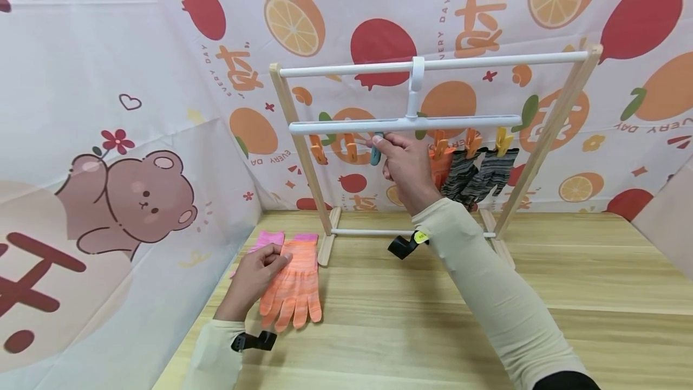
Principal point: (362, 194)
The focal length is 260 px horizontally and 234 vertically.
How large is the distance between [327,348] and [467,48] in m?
0.63

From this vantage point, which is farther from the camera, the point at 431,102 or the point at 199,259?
the point at 199,259

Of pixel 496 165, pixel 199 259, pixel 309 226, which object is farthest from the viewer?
pixel 309 226

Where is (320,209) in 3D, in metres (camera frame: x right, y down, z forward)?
(-0.097, 0.038, 0.589)

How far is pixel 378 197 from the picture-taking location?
28.16 inches

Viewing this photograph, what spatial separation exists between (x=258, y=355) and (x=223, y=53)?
617 mm

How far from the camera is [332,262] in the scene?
0.62 meters

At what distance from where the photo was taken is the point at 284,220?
0.77 metres

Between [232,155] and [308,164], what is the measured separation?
0.22 metres

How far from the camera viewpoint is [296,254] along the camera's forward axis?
47.0cm

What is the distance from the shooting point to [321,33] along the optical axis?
1.428ft

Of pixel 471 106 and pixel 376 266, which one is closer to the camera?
pixel 471 106

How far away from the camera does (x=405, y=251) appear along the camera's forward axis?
1.058 feet

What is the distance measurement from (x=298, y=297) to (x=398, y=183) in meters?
0.30

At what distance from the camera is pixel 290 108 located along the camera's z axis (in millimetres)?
417

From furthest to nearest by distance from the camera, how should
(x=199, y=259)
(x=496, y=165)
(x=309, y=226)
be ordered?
(x=309, y=226) > (x=199, y=259) > (x=496, y=165)

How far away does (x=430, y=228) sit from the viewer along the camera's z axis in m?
0.31

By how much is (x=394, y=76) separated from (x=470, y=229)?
34.0cm

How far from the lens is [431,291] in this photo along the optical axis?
0.53 m

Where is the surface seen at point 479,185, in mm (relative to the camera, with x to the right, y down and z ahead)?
(231, -20, 506)

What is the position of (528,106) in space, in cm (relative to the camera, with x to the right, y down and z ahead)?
(32.7, -19.1, 50.5)

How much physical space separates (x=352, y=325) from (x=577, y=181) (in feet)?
2.16
